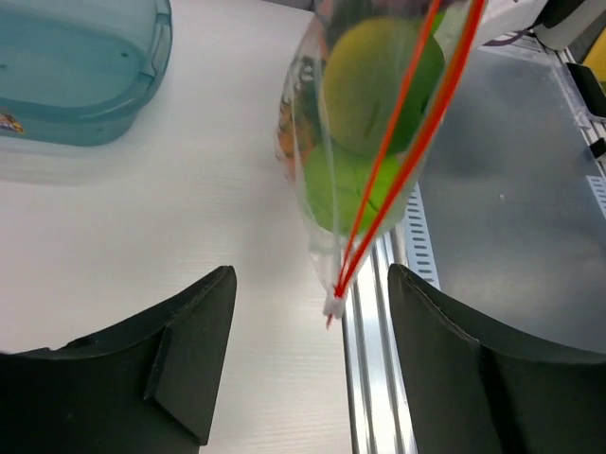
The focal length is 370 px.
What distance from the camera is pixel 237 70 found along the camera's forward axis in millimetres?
530

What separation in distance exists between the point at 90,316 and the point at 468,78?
0.693 meters

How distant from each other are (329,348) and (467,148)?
1.291 feet

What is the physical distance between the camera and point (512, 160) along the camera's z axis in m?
0.601

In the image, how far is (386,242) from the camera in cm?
46.6

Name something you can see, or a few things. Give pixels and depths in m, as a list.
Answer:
- tub (77, 77): 0.454 m

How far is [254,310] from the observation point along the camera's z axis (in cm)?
38.7

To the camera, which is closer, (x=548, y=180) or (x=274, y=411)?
(x=274, y=411)

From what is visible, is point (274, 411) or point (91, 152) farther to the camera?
point (91, 152)

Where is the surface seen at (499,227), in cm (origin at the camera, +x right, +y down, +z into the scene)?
(27.5, 0.0, 52.8)

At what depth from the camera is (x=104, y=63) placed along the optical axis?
0.474 metres

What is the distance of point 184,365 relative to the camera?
0.302 ft

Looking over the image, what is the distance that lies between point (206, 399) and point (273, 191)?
1.176 feet

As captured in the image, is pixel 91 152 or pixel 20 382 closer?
pixel 20 382

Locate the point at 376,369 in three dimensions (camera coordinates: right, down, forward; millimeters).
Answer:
(73, 151, 391)

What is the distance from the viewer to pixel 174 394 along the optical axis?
86 millimetres

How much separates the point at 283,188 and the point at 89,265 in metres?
0.228

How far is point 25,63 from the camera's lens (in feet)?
1.453
